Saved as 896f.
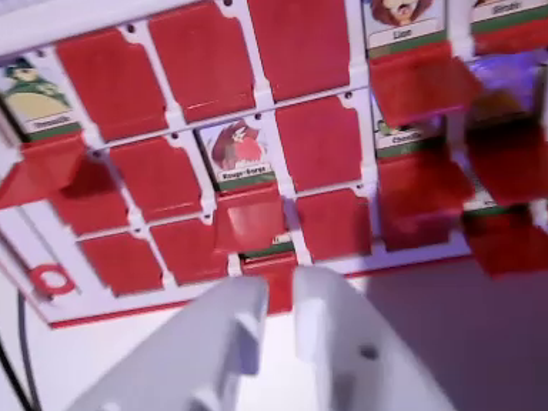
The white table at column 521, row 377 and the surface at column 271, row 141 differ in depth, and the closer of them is the surface at column 271, row 141.
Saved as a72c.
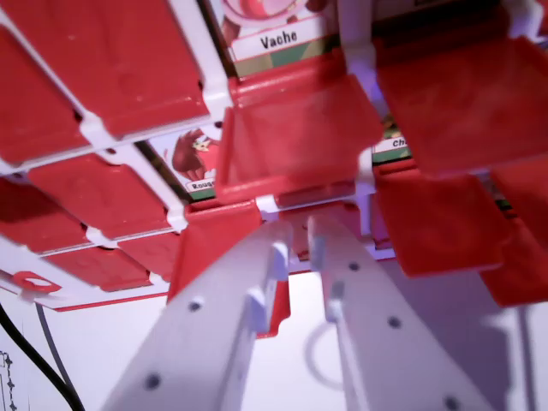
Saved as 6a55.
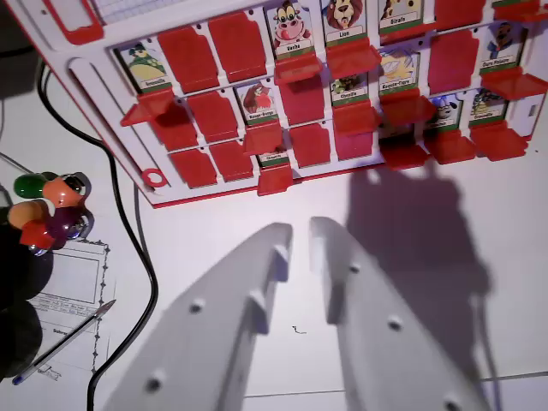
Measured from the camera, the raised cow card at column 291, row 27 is seven inches away.
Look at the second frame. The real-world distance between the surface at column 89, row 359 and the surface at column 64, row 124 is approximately six inches.
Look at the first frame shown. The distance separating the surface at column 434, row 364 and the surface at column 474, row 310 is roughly one inch.
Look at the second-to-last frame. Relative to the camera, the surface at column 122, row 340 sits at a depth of six inches.
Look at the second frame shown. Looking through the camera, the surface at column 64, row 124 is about three inches away.
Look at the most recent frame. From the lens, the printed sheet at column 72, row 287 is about eleven inches away.
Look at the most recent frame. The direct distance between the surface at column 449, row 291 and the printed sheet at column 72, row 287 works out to thirteen inches.
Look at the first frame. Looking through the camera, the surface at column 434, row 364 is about nine inches away.
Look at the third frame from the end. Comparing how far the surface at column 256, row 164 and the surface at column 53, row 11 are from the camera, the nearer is the surface at column 53, row 11.
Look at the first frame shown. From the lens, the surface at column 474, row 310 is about nine inches away.
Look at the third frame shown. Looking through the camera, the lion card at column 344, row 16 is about seven inches away.
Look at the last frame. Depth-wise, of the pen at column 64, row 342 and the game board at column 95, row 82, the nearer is the game board.
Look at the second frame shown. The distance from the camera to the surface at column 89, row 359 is seven inches.
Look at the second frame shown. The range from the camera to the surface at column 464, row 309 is five inches.
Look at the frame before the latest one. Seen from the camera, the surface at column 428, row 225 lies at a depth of three inches.
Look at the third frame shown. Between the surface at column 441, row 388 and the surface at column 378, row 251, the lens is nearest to the surface at column 441, row 388.
